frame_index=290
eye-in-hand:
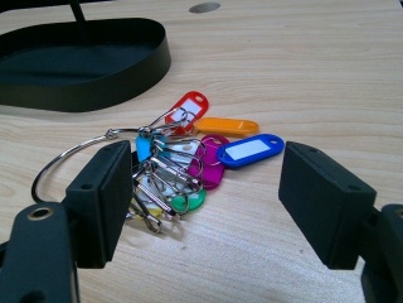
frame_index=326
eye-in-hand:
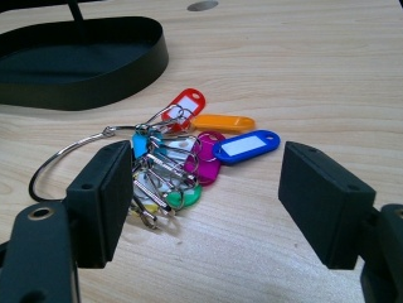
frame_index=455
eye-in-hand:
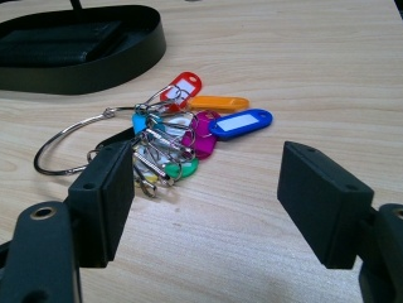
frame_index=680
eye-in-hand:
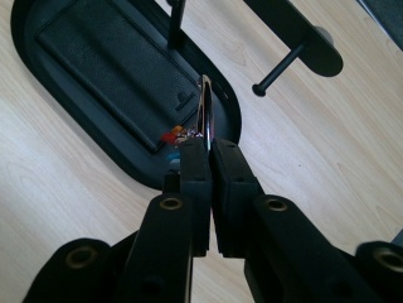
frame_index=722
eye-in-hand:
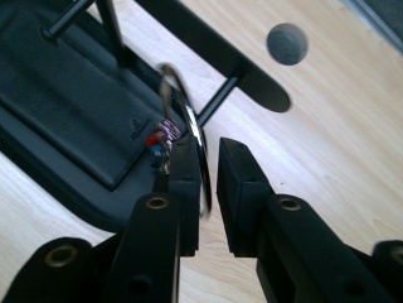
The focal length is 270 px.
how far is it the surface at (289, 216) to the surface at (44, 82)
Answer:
~11.4 in.
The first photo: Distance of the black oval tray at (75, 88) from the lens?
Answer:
~9.1 in.
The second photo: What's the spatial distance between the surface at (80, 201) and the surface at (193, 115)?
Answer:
~6.0 in.
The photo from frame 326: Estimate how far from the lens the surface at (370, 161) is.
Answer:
~6.5 in.
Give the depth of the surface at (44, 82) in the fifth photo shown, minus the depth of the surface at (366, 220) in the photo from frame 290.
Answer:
7.9 in.
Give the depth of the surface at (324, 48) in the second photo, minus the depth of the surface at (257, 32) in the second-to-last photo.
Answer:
-3.1 in.
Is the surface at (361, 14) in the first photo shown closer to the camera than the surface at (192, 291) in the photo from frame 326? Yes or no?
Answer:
No.
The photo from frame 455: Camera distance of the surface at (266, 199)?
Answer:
~6.0 in.
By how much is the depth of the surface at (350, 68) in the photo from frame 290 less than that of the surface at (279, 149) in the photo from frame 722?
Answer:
2.6 in.
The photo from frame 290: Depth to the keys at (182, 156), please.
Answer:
~6.8 in.
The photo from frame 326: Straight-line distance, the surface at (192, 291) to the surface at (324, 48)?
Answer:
~9.9 in.
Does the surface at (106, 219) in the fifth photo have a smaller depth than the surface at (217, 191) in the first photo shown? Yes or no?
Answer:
No.
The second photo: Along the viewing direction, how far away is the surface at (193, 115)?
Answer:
~8.4 in.
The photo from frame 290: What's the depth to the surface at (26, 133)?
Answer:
~9.3 in.
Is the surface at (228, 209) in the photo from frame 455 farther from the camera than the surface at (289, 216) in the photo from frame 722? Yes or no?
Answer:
Yes.
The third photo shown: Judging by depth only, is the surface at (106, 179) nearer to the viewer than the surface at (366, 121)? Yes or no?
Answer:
Yes.
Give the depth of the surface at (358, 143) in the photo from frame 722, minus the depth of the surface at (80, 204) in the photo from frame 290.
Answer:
10.2 in.
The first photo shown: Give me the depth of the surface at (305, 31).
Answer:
~12.3 in.
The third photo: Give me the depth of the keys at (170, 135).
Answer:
~7.1 in.
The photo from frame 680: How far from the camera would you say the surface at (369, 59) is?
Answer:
~14.8 in.
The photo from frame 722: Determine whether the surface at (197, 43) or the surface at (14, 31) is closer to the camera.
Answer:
The surface at (197, 43).
